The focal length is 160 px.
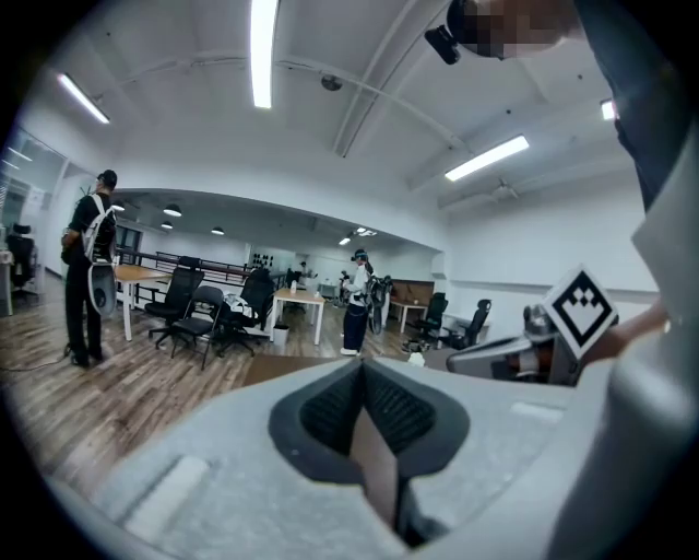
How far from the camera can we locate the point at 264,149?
2.237 meters

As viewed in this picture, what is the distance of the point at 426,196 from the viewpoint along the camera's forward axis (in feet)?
11.400

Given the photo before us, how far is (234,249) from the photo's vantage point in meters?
4.328

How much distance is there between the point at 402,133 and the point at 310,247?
12.340 ft

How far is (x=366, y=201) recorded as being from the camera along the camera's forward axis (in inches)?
116.19

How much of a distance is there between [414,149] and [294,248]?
392.1 centimetres

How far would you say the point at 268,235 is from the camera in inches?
173.76

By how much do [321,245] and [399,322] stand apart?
11.240 ft

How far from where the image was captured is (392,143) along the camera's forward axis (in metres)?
2.347

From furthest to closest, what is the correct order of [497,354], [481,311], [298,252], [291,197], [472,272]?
[298,252] → [472,272] → [291,197] → [481,311] → [497,354]

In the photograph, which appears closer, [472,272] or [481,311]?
[481,311]

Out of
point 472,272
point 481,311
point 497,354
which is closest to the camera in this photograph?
point 497,354

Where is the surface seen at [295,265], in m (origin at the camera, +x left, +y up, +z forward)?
(1.839, 0.373, 4.908)

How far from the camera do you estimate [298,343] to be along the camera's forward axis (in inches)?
97.68

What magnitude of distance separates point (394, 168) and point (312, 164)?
1636 millimetres

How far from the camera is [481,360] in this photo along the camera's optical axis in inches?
5.90

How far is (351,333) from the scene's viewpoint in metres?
2.413

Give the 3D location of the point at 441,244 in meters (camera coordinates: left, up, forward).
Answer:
(-2.065, 0.782, 3.624)

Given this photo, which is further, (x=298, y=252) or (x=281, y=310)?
(x=298, y=252)

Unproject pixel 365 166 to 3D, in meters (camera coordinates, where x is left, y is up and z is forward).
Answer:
(-0.205, 2.197, 2.915)

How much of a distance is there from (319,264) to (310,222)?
130.9 cm

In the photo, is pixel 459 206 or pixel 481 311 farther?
pixel 459 206

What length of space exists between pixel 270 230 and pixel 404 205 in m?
3.724
